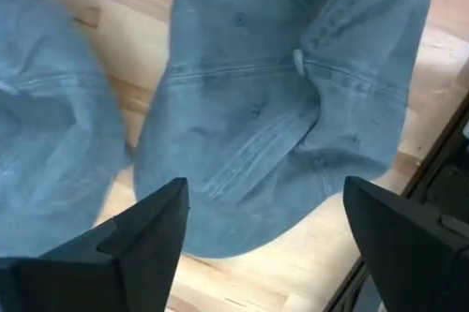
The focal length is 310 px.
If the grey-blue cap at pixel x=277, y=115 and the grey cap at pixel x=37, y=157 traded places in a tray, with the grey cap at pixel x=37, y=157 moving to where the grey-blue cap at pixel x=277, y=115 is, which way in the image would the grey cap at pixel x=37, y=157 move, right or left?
right
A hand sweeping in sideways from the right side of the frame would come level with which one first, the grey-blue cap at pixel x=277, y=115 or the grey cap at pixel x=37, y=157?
the grey-blue cap
